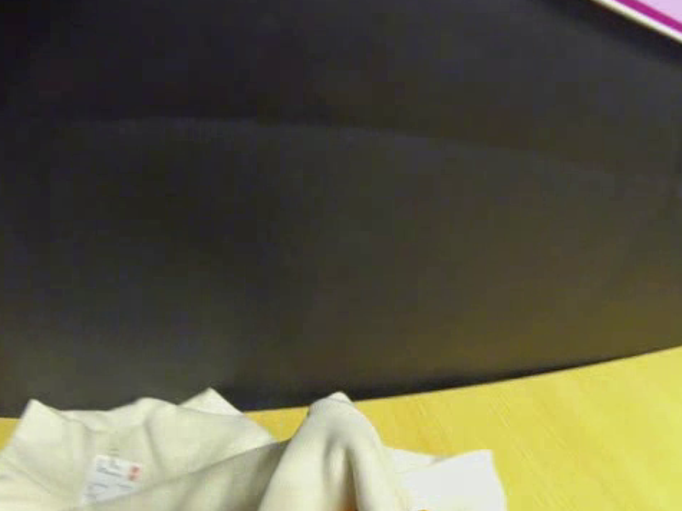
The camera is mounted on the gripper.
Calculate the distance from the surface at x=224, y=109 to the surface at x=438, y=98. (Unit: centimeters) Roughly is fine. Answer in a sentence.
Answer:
The distance of the surface at x=224, y=109 from the surface at x=438, y=98 is about 8 cm.
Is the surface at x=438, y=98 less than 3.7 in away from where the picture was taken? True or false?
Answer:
false
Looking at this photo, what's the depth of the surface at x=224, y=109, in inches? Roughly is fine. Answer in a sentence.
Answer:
The surface at x=224, y=109 lies at roughly 6 in from the camera.
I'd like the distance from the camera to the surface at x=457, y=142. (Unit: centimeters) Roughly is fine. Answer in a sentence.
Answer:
From the viewpoint of this photo, the surface at x=457, y=142 is 17 cm away.
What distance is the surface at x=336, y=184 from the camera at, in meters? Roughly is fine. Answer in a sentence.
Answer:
From the lens, the surface at x=336, y=184 is about 0.18 m away.
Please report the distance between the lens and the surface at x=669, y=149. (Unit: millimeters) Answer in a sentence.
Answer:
Looking through the camera, the surface at x=669, y=149 is about 185 mm away.
